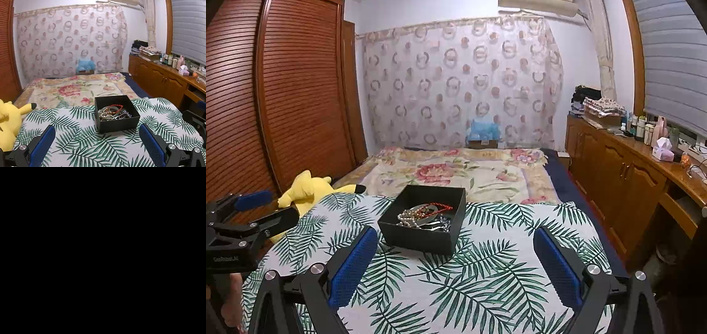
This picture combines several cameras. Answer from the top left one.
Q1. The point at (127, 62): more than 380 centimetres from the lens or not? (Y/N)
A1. N

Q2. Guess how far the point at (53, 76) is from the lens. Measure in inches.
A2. It's 80.4 inches away.

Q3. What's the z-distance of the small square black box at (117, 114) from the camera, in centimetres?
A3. Depth: 34.2 centimetres.

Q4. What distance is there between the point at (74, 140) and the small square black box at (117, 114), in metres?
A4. Estimated: 0.165 metres.

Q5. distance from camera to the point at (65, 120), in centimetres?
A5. The depth is 34.0 centimetres.

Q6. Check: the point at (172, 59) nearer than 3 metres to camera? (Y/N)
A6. Y

